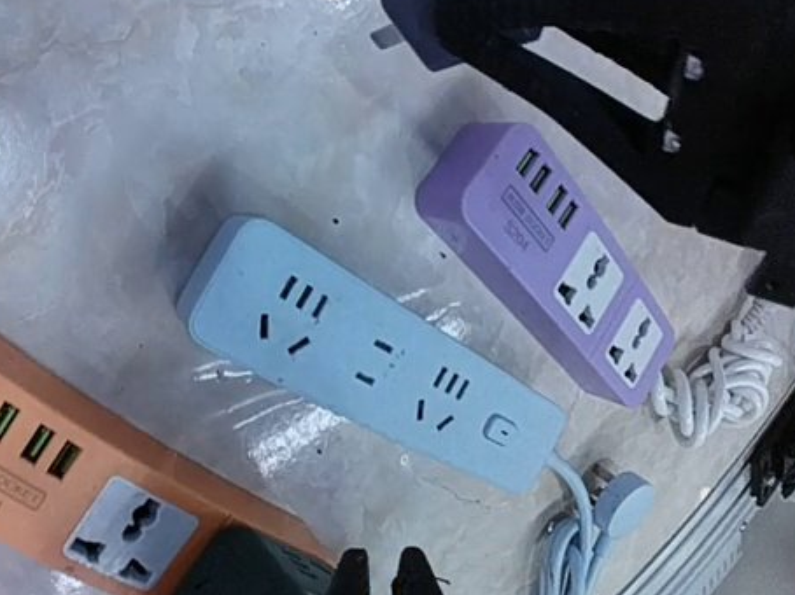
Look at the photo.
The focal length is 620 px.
Which is horizontally closer to the right edge of the image, the purple power strip near (499,198) or the orange power strip near (0,443)?
[a] the purple power strip
[b] the orange power strip
a
After rotating the photo 90 degrees counterclockwise, is the orange power strip near (0,443) lower or higher than the purple power strip near (499,198)?
[a] lower
[b] higher
a
Stretching a string straight from the camera to each, which of the purple power strip near (499,198) or the orange power strip near (0,443) needs less string?
[a] the orange power strip
[b] the purple power strip
a
